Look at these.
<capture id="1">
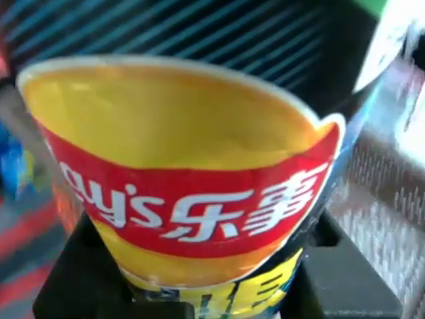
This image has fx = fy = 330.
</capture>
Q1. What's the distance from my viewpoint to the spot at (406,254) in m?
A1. Looks like 0.457 metres.

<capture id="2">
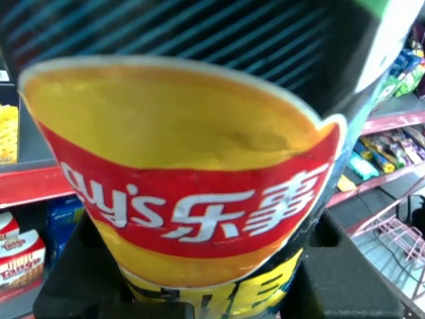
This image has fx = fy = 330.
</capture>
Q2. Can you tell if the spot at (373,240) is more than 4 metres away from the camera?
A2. no

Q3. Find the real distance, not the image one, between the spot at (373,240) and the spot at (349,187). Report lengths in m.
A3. That's roughly 0.598 metres.

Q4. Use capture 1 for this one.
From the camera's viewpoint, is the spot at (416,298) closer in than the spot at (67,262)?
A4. no

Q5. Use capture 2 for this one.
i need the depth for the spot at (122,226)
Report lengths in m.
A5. Maybe 0.056 metres.

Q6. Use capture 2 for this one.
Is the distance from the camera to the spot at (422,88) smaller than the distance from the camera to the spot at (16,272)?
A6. no

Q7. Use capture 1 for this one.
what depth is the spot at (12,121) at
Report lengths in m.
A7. Somewhere near 0.374 metres.

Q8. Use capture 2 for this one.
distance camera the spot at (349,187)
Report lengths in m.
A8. Somewhere near 1.234 metres.

